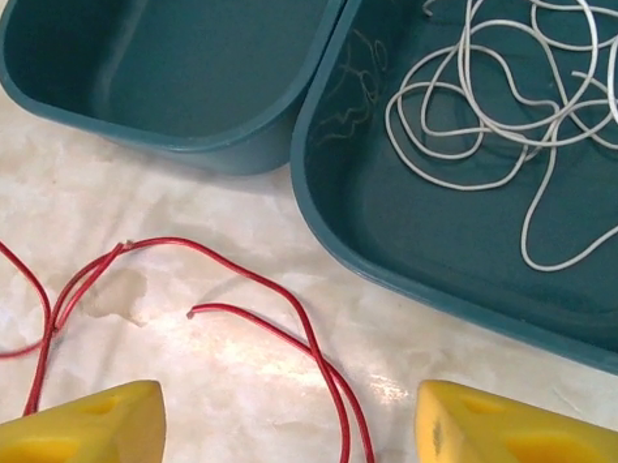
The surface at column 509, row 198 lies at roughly 22.5 centimeters from the camera.
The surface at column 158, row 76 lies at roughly 28.3 centimeters from the camera.
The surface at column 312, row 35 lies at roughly 26.8 centimeters from the camera.
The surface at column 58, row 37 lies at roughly 25.8 centimeters from the camera.
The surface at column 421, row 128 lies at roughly 24.1 centimeters from the camera.
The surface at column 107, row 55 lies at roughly 28.8 centimeters from the camera.
